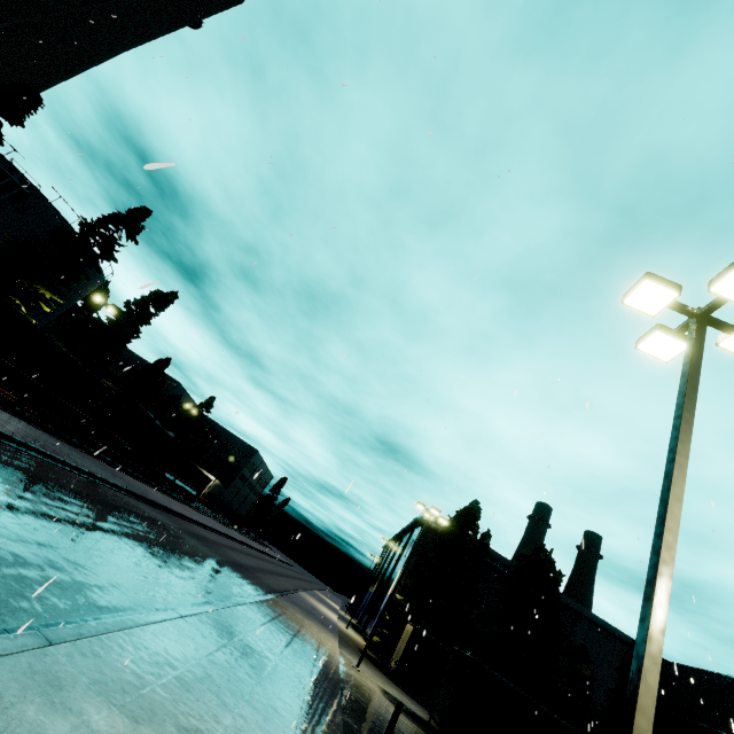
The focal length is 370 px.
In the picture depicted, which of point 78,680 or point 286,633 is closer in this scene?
point 78,680

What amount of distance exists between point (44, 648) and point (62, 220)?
132 feet

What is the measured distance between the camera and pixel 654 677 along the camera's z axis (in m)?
3.91

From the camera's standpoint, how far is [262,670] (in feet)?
32.4

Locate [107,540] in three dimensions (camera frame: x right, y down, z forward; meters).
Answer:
(-8.73, 5.84, 12.34)

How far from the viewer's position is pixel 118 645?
20.7 feet

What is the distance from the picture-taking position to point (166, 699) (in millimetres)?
5805

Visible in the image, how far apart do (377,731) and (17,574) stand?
12.6m

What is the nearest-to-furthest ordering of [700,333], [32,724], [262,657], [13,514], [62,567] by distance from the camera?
[32,724]
[700,333]
[62,567]
[13,514]
[262,657]

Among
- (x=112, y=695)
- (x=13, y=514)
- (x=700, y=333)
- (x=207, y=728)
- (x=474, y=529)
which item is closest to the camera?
(x=112, y=695)

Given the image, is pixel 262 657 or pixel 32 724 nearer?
pixel 32 724

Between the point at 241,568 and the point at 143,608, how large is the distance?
22.2 m

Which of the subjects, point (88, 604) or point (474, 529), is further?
point (474, 529)

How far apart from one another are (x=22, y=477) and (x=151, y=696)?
10.9 meters

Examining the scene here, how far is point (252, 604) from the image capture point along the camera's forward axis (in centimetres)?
1703

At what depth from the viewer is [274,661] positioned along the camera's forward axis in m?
11.4

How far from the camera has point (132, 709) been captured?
16.6 feet

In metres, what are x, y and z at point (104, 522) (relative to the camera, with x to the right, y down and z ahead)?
(-10.19, 6.04, 14.27)

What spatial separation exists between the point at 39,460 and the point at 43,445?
2600 millimetres

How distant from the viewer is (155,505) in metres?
28.1

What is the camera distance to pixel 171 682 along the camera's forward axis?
20.7 feet

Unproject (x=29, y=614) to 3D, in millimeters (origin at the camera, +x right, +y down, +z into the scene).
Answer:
(-5511, 4033, 5988)

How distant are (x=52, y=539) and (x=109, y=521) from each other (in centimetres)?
632
